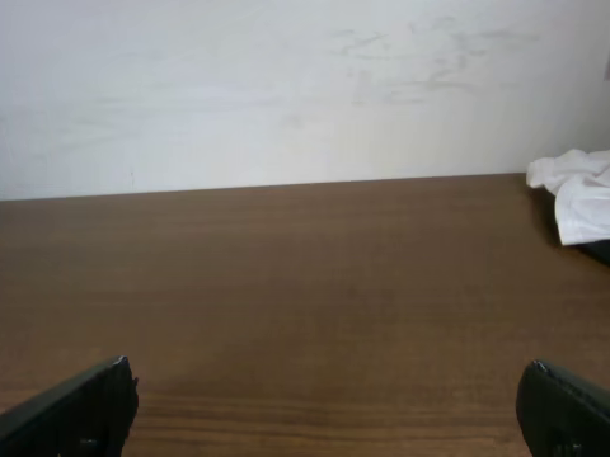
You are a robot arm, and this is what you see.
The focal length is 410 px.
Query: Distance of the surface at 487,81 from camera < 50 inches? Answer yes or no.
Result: Yes
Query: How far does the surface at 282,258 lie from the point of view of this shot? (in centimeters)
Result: About 46.2 centimeters
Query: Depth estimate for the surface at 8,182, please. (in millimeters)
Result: About 688 millimeters
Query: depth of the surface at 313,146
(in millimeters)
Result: About 610 millimeters
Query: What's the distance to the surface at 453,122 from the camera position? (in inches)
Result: About 22.6 inches
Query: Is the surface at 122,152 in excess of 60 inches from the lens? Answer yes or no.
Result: No
